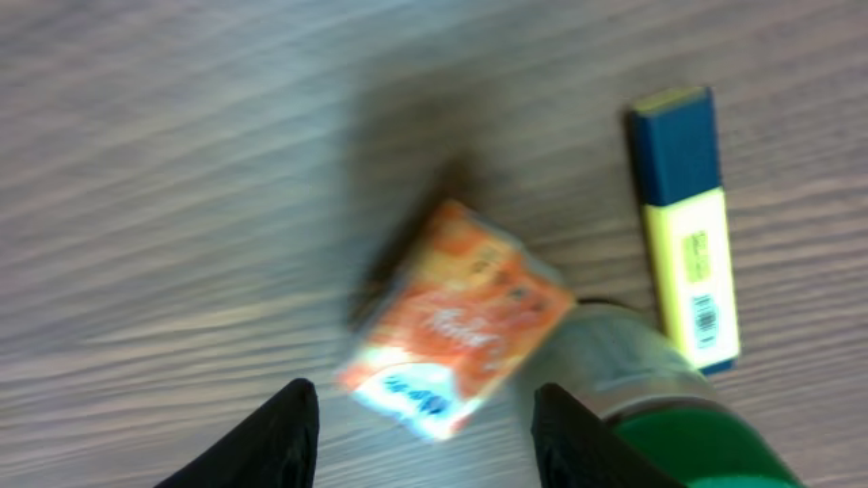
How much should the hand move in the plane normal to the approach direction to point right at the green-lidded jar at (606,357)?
You'd move 6.1 cm right and 2.7 cm down.
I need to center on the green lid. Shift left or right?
For the green lid, it's right.
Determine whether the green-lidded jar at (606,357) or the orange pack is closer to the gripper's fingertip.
The nearer one: the orange pack.
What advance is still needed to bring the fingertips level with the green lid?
That'd be 1.2 cm.
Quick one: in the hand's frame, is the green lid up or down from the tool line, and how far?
Looks like 2.5 cm down.
